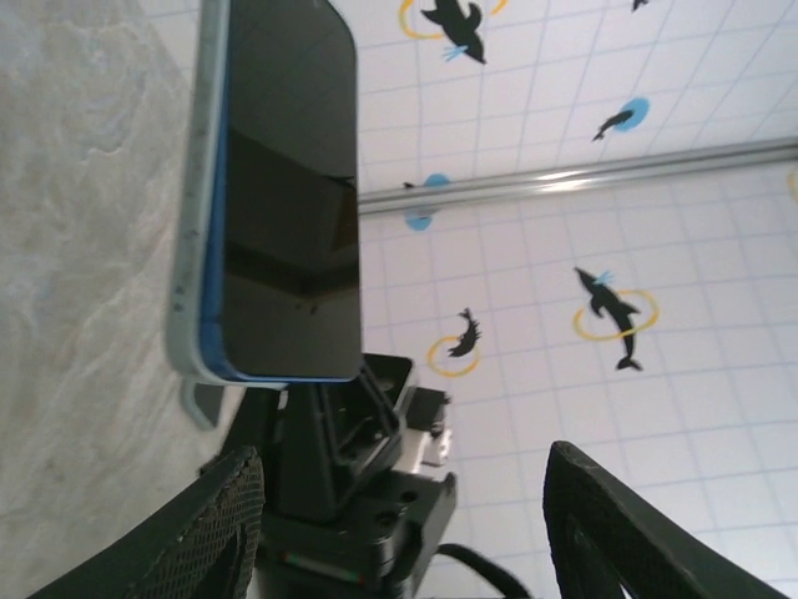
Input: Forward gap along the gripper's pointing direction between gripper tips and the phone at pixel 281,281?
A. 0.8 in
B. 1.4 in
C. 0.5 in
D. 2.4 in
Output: D. 2.4 in
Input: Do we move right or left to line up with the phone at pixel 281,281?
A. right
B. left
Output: B. left
